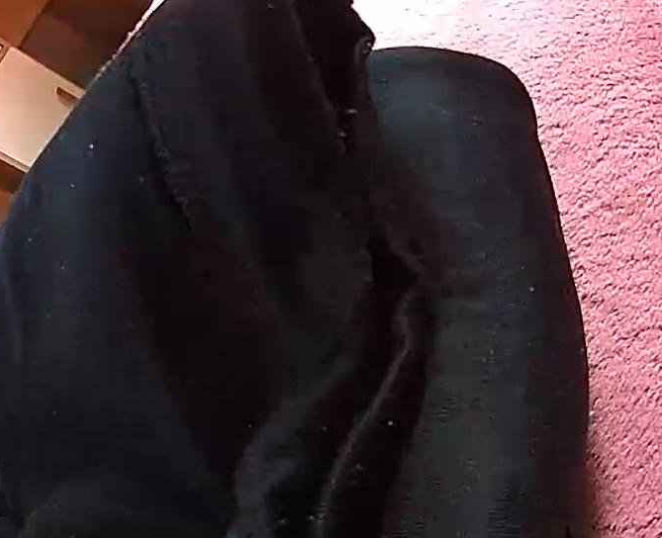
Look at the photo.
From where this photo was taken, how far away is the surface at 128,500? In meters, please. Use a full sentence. The distance between the lens and the surface at 128,500 is 0.14 metres.
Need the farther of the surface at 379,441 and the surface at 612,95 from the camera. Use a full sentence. In terms of distance to the camera, between the surface at 379,441 and the surface at 612,95 the larger belongs to the surface at 612,95.
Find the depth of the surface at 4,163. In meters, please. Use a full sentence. The distance between the lens and the surface at 4,163 is 1.23 metres.
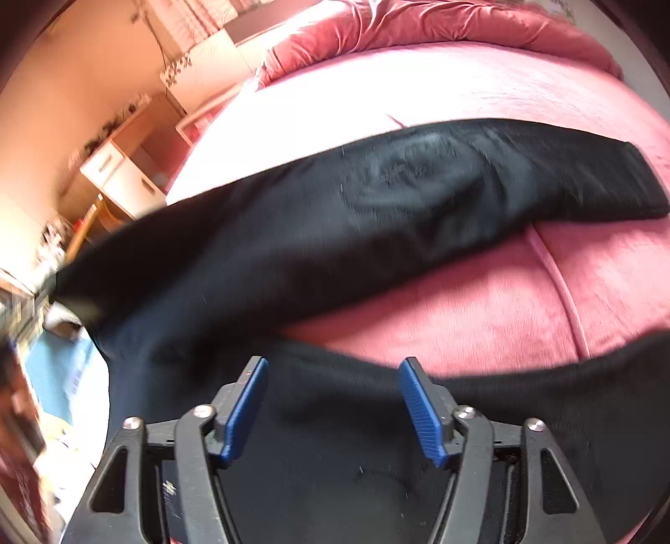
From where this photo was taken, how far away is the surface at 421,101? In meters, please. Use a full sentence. The distance between the lens and the surface at 421,101 is 0.29 metres.
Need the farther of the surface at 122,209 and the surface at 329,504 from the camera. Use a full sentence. In terms of distance to the camera, between the surface at 122,209 and the surface at 329,504 the larger belongs to the surface at 122,209.
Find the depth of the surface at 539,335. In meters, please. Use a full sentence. The distance between the lens and the surface at 539,335 is 0.13 metres.
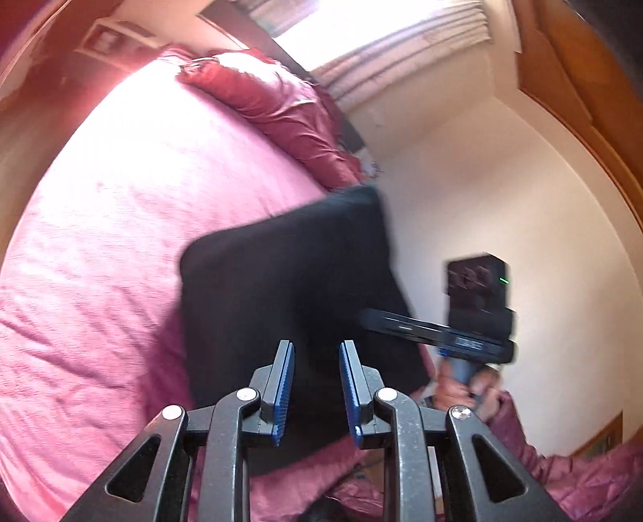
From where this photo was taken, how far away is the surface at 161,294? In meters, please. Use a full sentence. The distance between the lens and the surface at 161,294 is 0.26 metres.
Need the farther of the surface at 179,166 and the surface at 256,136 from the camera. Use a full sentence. In terms of distance to the camera, between the surface at 179,166 and the surface at 256,136 the larger belongs to the surface at 256,136.
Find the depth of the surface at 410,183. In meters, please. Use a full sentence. The distance between the lens and the surface at 410,183 is 2.34 metres.
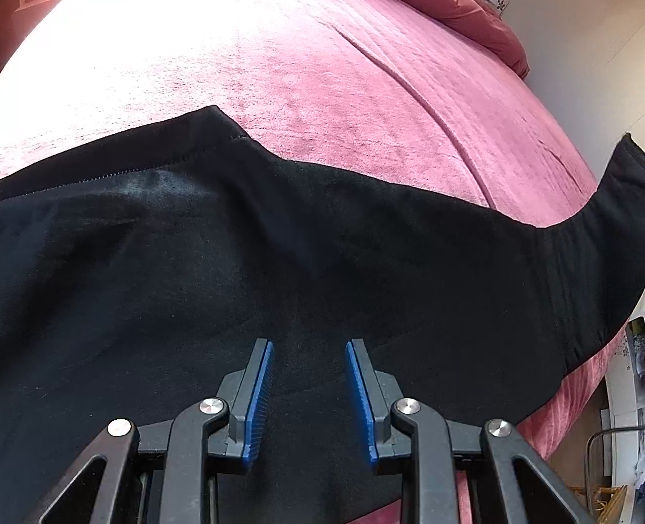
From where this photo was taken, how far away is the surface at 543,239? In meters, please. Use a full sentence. The distance between the lens and the surface at 543,239 is 0.29 metres.
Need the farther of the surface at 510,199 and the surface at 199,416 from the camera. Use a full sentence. In terms of distance to the camera, between the surface at 510,199 and the surface at 199,416 the larger belongs to the surface at 510,199.
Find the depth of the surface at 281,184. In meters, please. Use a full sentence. The distance between the lens and the surface at 281,184 is 0.18 metres.
